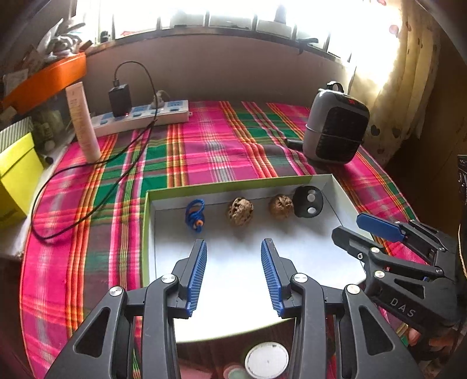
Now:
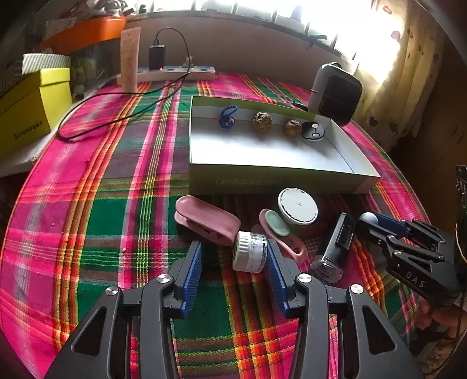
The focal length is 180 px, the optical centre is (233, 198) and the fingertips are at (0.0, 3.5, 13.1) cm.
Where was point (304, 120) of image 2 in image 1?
[297, 185]
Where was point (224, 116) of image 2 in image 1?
[190, 217]
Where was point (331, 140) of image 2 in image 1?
[332, 202]
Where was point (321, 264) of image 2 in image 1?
out of view
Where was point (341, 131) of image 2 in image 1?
[343, 193]
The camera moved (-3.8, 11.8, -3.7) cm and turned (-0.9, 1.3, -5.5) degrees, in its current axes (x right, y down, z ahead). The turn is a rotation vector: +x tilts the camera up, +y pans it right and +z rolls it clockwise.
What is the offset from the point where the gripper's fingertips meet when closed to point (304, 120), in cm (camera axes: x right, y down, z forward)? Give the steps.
In image 1: (297, 185)
Lens distortion: too large to triangulate
Estimated depth ≈ 26.4 cm
Right of the camera ≈ 11.9 cm
Down from the camera ≈ -13.0 cm
Offset = (right, down, depth) − fingertips = (11.9, -13.0, 26.4) − (0.0, 3.5, 13.1) = (11.9, -16.5, 13.3) cm
If I closed now, would that point be between the fingertips? no
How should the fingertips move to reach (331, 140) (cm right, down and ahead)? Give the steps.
In image 1: (332, 202)
Lens distortion: too large to triangulate
Estimated depth ≈ 27.2 cm
Right of the camera ≈ 17.4 cm
Down from the camera ≈ -10.2 cm
Offset = (right, down, depth) − fingertips = (17.4, -10.2, 27.2) − (0.0, 3.5, 13.1) = (17.4, -13.7, 14.1) cm
If I closed now, would that point be between the fingertips? no
